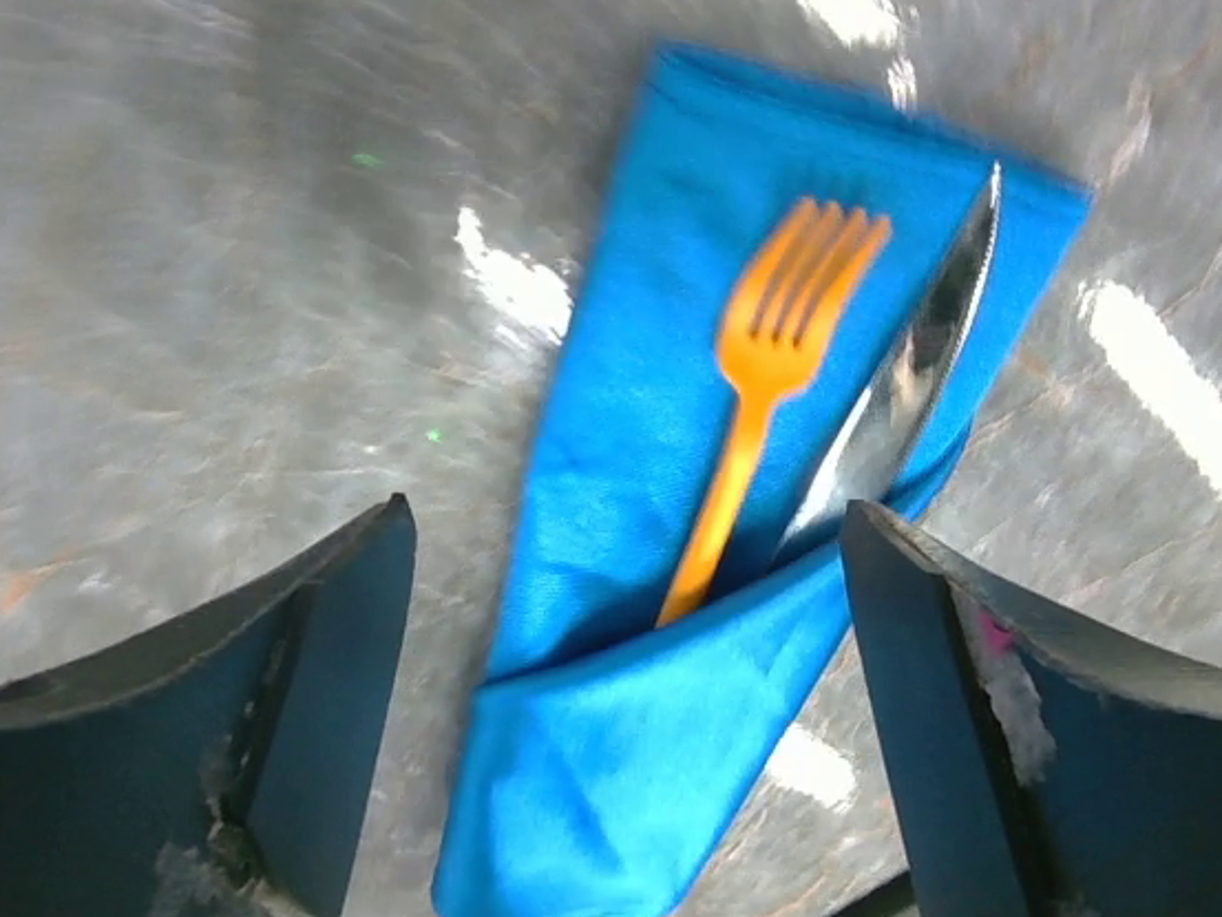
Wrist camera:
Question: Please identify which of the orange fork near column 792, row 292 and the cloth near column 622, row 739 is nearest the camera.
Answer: the orange fork

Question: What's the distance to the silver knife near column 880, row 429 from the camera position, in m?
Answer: 0.194 m

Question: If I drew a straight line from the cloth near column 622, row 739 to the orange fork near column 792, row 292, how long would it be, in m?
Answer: 0.125 m

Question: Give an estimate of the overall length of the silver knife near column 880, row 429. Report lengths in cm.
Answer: 8.2 cm

